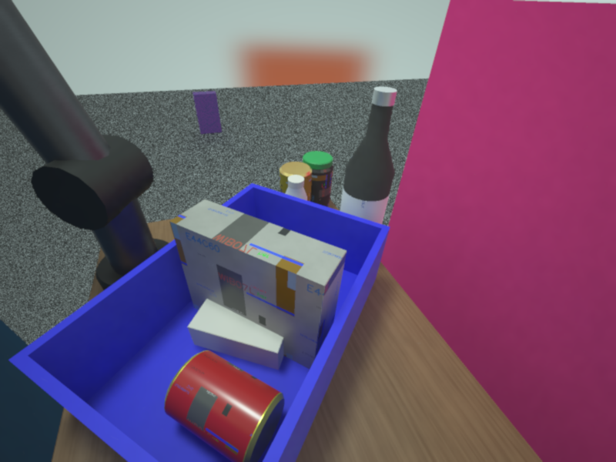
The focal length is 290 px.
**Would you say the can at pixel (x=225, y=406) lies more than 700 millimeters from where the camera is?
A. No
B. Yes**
A

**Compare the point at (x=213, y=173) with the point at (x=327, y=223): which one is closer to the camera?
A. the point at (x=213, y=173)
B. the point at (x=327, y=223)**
B

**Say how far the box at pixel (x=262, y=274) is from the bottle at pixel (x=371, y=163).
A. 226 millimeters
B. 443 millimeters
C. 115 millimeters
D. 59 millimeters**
A

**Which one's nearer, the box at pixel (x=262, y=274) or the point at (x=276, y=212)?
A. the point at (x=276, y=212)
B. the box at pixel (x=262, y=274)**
B

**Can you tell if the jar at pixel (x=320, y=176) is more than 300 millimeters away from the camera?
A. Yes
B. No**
A

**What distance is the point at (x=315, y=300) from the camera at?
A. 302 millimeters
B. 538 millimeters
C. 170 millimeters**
A

